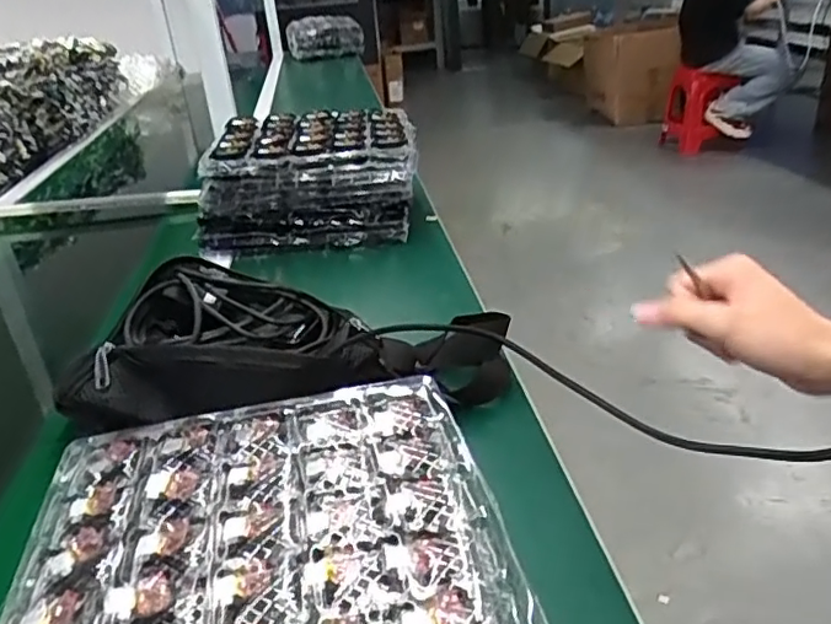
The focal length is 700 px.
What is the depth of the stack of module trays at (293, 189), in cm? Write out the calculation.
Endpoints: (198, 175), (416, 165)
Real size ≈ 32.0 cm
Apparent size = √((416 - 198)² + (175 - 165)²) = 218 px
Depth = focal length × real size / apparent size = 700 × 32.0 / 218 = 102.8 cm
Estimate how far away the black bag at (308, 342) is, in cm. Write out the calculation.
Endpoints: (55, 394), (508, 362)
Real size ≈ 39.1 cm
Apparent size = √((508 - 55)² + (394 - 362)²) = 454 px
Depth = focal length × real size / apparent size = 700 × 39.1 / 454 = 60.3 cm
